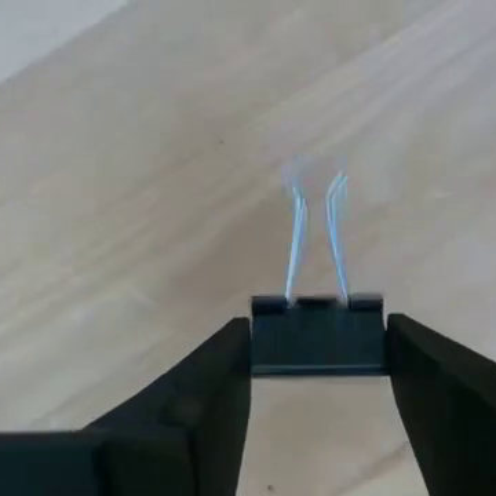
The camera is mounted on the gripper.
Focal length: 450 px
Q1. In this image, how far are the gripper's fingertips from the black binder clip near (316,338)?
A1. That's about 1.0 cm.

